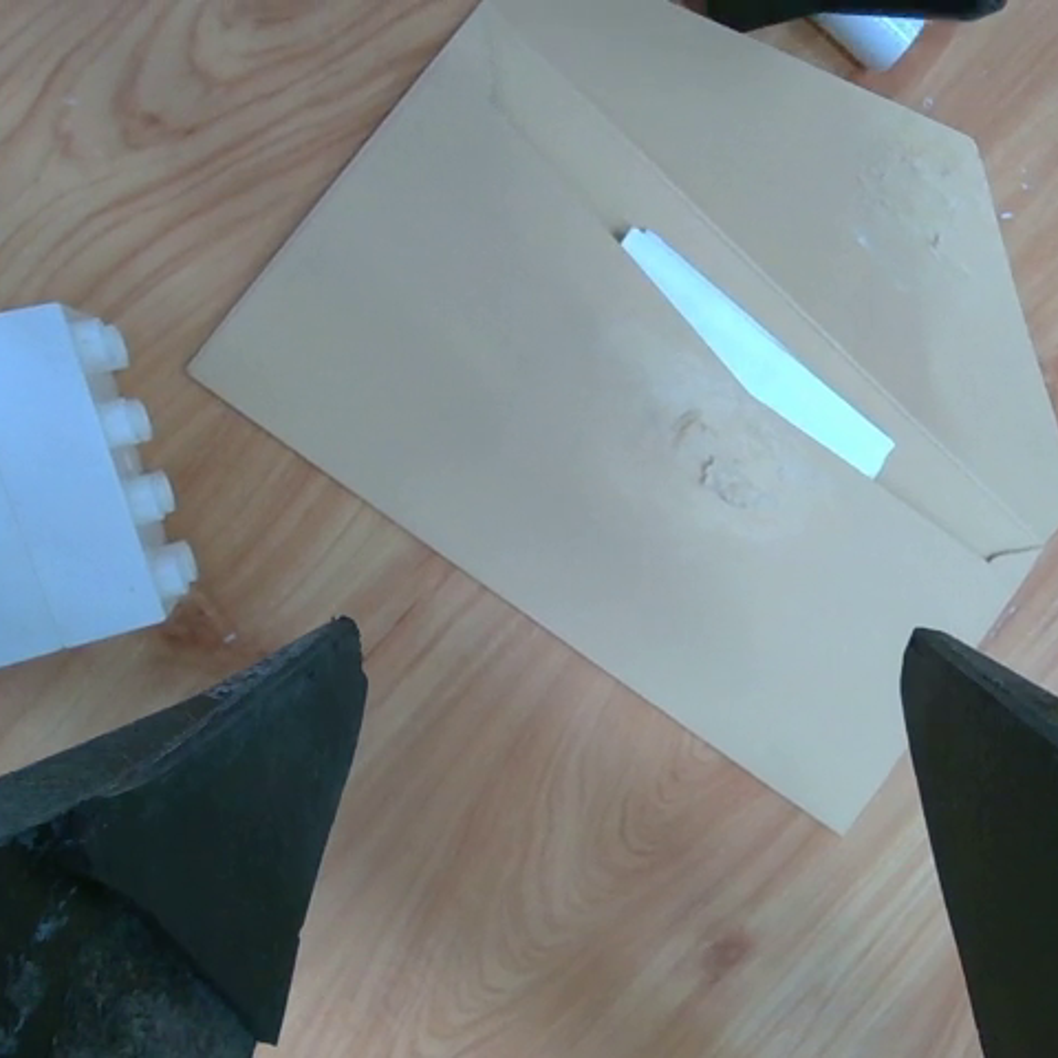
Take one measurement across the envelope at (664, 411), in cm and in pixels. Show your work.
Real size: about 21.7 cm
Edge pixels: (347, 173), (971, 641)
Size in pixels = sqrt((971 - 347)^2 + (641 - 173)^2) = 780 px
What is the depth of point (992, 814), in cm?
11.3
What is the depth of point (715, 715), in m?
0.267
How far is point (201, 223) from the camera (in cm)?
21.0
